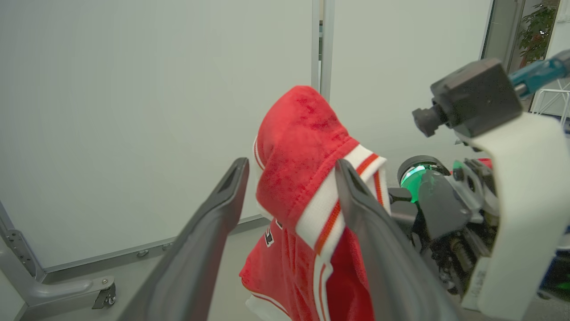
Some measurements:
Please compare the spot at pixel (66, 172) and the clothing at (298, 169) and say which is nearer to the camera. the clothing at (298, 169)
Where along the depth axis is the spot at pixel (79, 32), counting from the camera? about 49.9 centimeters
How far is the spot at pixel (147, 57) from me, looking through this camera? about 57.5 centimeters
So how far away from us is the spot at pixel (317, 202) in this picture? about 10.4 centimeters
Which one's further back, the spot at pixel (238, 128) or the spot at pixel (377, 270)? the spot at pixel (238, 128)
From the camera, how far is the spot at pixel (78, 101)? about 54.3 centimeters
